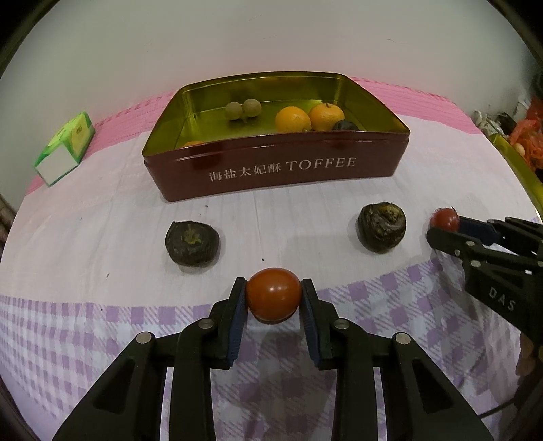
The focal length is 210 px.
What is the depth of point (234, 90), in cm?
23.9
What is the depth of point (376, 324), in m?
0.111
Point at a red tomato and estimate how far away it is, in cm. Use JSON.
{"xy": [273, 294], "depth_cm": 9.9}
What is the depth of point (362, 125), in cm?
22.6
